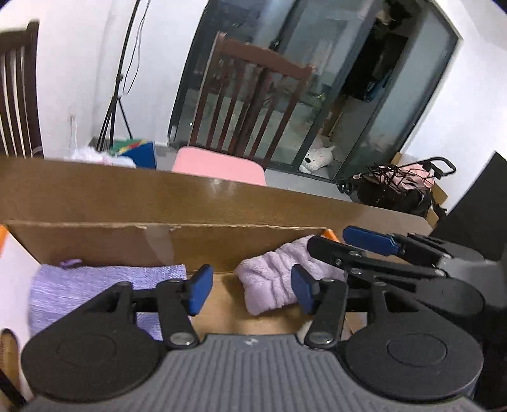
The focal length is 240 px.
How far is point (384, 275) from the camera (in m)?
0.123
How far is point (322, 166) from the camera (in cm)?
236.9
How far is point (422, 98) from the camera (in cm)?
177.4
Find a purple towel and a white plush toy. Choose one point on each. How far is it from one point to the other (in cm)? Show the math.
Purple towel: at (59, 289), depth ≈ 12.2 cm
White plush toy: at (316, 159), depth ≈ 226.9 cm
Offset in the image plane ≈ 96.5 cm
Depth offset = 226.9 − 12.2 = 214.7 cm
Distance = √(offset in the image plane² + depth offset²) = √(96.5² + 214.7²) = 235.4 cm
